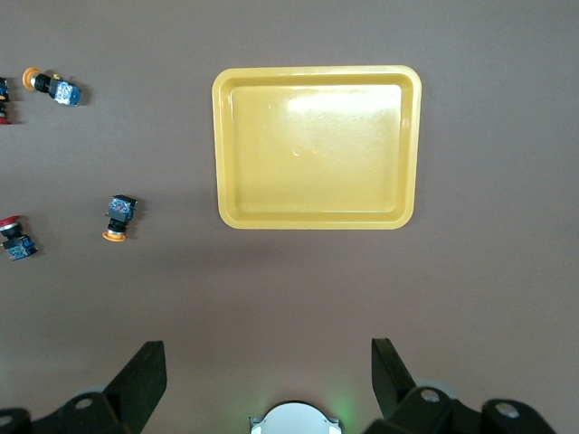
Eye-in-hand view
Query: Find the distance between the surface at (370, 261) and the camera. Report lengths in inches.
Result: 25.1 inches
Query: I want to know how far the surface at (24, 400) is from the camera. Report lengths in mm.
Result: 758 millimeters
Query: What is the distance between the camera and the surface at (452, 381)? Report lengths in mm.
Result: 685 millimeters
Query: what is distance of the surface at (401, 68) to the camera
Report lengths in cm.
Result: 54.0 centimeters
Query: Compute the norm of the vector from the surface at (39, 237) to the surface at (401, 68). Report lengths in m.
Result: 0.721 meters
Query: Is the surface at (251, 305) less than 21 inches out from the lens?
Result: nope
